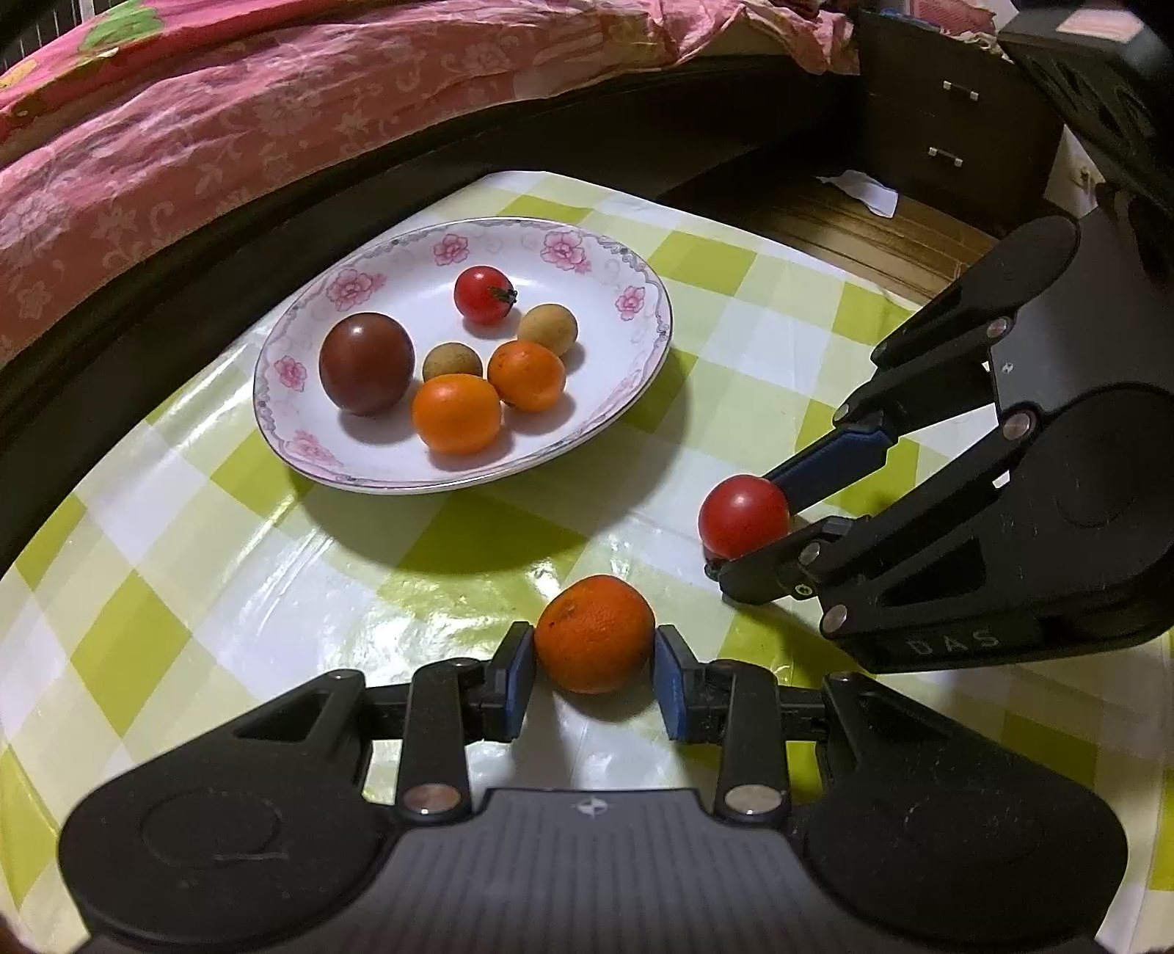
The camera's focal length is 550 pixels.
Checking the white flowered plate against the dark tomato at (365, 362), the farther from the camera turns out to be the white flowered plate.
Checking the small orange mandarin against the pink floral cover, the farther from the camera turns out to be the pink floral cover.
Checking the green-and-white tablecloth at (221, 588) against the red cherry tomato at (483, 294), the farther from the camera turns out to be the red cherry tomato.
